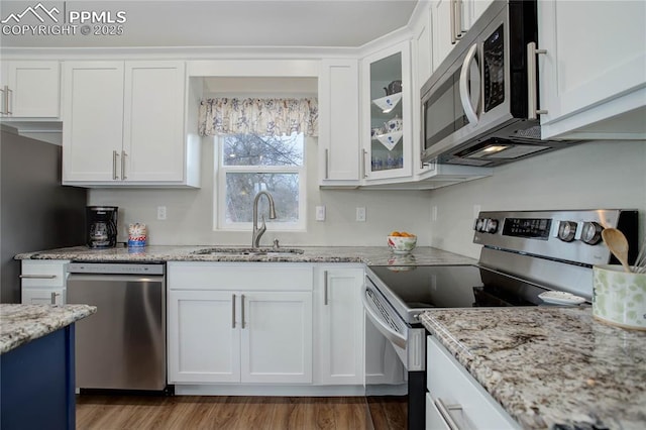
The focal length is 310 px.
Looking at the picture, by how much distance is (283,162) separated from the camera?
2.53m

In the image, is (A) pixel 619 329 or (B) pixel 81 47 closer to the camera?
(A) pixel 619 329

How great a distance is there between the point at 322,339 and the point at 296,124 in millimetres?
1550

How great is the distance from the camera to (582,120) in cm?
69

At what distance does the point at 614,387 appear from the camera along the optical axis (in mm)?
439

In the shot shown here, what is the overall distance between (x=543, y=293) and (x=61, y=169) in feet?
9.35

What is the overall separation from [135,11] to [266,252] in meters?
1.64

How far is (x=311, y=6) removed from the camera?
1745 millimetres

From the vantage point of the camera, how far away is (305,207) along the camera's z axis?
2.49m

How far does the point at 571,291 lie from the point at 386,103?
1492 mm

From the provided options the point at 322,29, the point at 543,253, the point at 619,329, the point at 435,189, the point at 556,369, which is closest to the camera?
the point at 556,369

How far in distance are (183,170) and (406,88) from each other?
5.18ft

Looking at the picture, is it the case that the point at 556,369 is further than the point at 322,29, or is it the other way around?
the point at 322,29

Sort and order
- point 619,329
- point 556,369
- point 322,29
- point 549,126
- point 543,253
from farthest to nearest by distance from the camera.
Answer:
point 322,29, point 543,253, point 549,126, point 619,329, point 556,369

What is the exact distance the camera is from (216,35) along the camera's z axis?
2.04 metres

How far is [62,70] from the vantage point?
2166 millimetres

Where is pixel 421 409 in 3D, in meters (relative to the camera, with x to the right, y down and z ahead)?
(0.26, 0.52, 0.83)

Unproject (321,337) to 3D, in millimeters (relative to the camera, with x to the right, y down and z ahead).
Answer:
(-9, 744, 1878)

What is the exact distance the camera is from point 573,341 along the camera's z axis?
23.8 inches

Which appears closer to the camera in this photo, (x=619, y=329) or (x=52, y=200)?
(x=619, y=329)

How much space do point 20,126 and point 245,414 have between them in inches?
104

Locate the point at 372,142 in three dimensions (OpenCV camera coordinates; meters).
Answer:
(0.34, -0.49, 2.10)

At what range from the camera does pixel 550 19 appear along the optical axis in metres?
0.77
